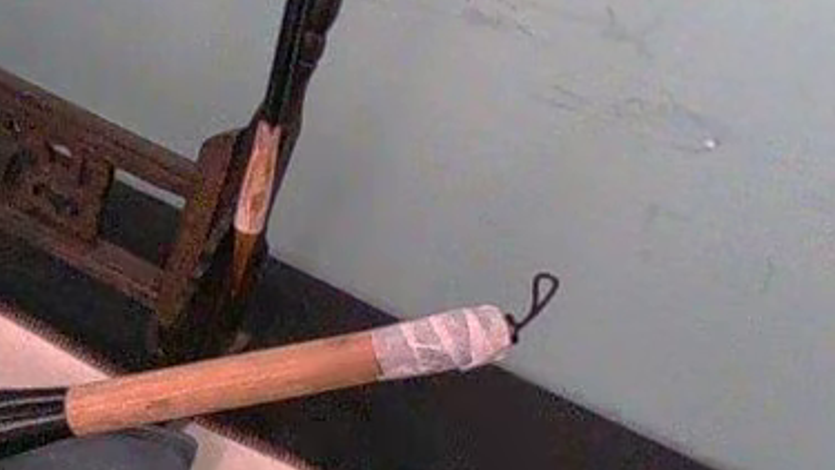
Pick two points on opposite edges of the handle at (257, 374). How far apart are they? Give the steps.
Physical span: about 11.5 cm
Edges: (67, 408), (510, 330)
Span in pixels = sqrt((510 - 67)^2 + (408 - 330)^2) = 450 px
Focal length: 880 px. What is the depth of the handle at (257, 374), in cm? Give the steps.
Distance = focal length * physical span / span in pixels = 880 * 11.5 / 450 = 22.5 cm
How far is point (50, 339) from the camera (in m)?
0.361
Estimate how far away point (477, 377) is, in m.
0.457
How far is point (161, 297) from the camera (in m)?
0.315
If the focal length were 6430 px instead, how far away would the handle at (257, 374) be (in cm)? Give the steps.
Distance = focal length * physical span / span in pixels = 6430 * 11.5 / 450 = 164.3 cm
